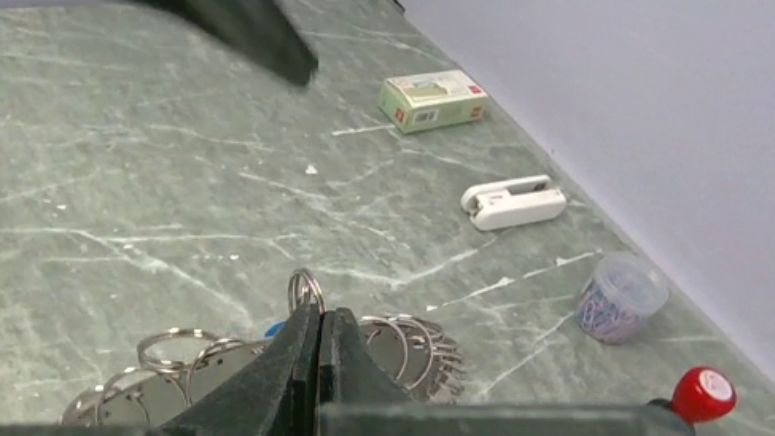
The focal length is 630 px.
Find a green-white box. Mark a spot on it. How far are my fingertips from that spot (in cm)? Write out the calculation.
Where the fingertips would meet: pixel (336, 313), depth ≈ 14.9 cm
Green-white box: pixel (420, 102), depth ≈ 65.8 cm
Ahead = object depth - fingertip depth = 65.8 - 14.9 = 50.9 cm
Right of the fingertips ≈ 7.8 cm
Down from the fingertips ≈ -16.3 cm
Total distance = √(ahead² + right² + down²) = √(50.9² + 7.8² + (-16.3)²) = 54.0 cm
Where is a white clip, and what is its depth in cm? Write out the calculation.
Position in the image: (522, 199)
Edges: (509, 180), (517, 224)
Apparent span = √((517 - 509)² + (224 - 180)²) = 45 px
Physical span ≈ 4.4 cm
Distance = focal length × physical span / apparent span = 630 × 4.4 / 45 = 61.6 cm
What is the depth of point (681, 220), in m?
0.610
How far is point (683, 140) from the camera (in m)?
0.590
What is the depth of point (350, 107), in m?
0.685
